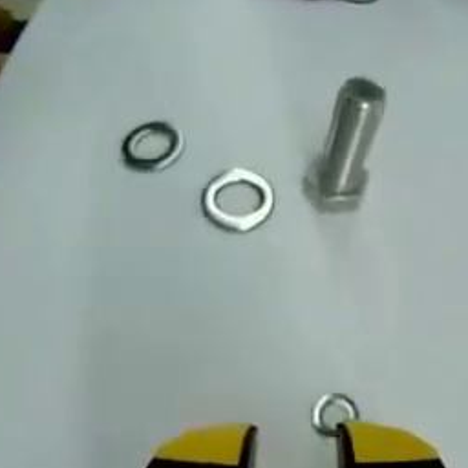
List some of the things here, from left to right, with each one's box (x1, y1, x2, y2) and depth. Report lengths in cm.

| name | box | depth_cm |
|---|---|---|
| small metal ring | [122, 121, 185, 172] | 20.5 |
| small metal ring | [203, 168, 274, 232] | 19.6 |
| silver metal bolt | [303, 77, 386, 210] | 17.8 |
| silver metal nut | [303, 157, 369, 212] | 19.2 |
| small metal ring | [311, 393, 358, 437] | 15.0 |

